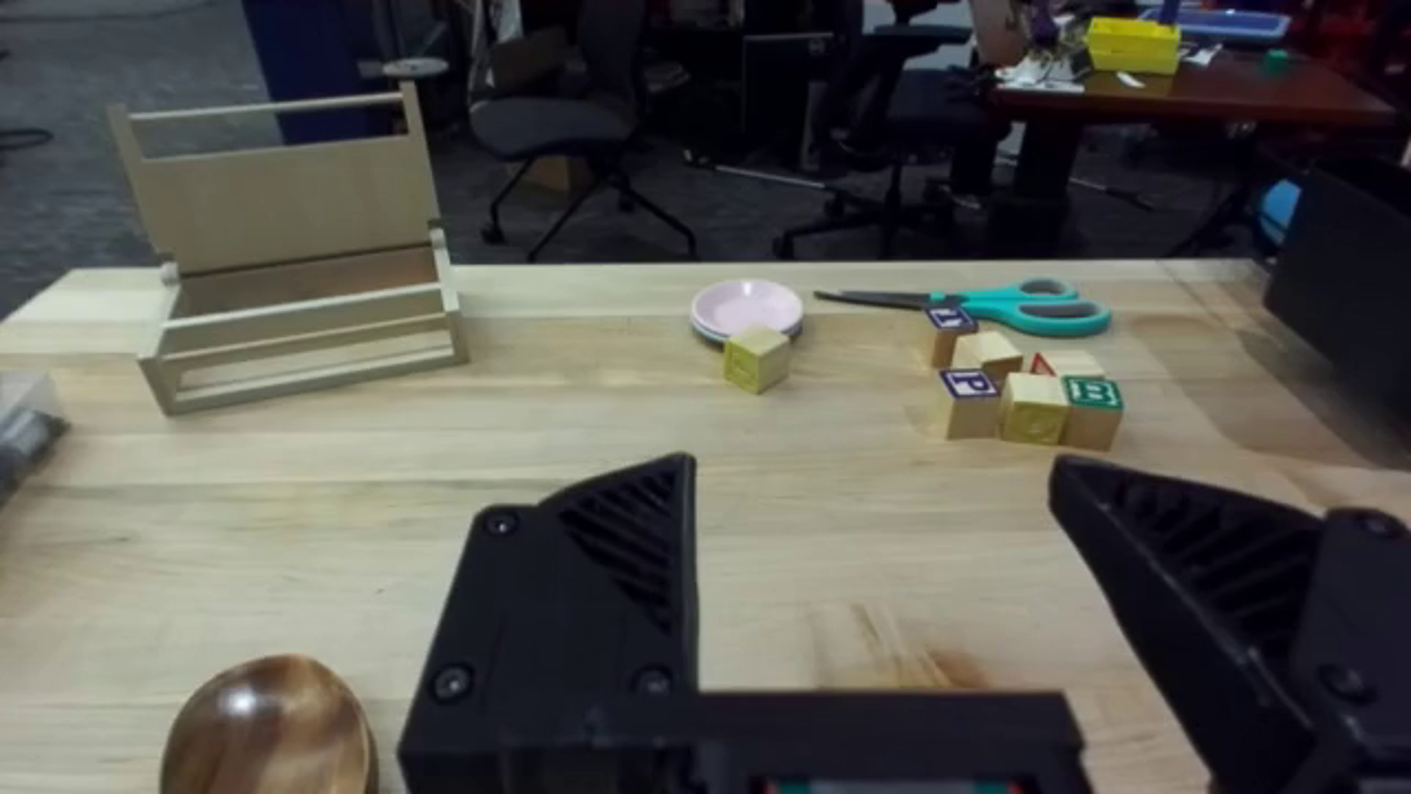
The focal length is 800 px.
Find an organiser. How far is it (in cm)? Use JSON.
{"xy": [289, 243], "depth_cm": 57.4}
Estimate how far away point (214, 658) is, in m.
0.353
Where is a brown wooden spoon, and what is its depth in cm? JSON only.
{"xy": [272, 728], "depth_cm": 30.8}
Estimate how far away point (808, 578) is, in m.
0.388
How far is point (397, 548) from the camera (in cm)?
40.6
